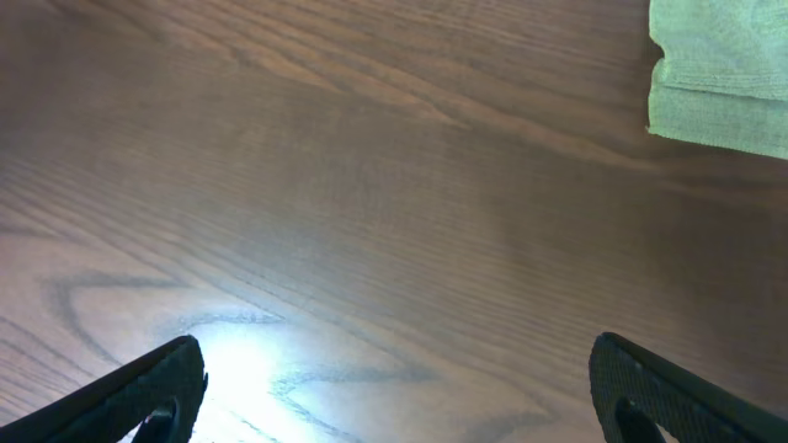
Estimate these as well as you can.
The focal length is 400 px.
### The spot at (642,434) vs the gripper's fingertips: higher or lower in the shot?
Lower.

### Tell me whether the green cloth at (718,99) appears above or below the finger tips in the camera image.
Above.

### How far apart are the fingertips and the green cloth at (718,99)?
Approx. 0.33 metres.

